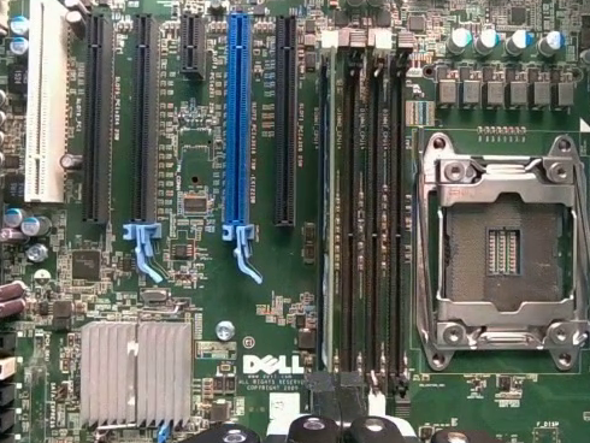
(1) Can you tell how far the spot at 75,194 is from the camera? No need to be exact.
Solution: 21 centimetres
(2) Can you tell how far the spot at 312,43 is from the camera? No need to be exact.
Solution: 21 centimetres
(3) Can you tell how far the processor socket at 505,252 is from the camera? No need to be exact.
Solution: 20 centimetres
